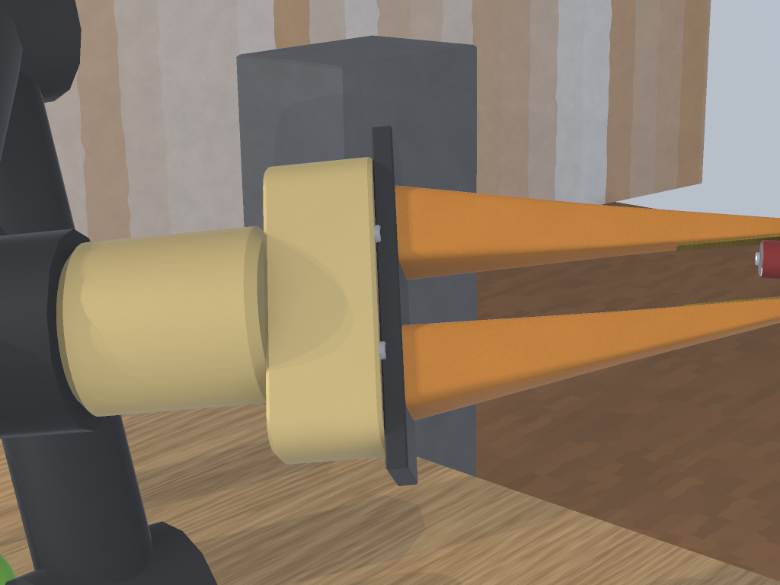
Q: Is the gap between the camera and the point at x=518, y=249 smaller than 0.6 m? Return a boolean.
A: true
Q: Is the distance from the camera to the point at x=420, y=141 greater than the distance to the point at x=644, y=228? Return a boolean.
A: true
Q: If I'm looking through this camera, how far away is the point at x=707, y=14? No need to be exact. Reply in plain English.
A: 5.71 m from the camera.
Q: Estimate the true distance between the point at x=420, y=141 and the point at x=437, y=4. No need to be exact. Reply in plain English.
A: About 2.75 m.
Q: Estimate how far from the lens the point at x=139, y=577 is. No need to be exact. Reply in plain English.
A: Depth: 0.69 m.
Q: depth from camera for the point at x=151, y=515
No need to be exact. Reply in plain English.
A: The depth is 1.08 m.
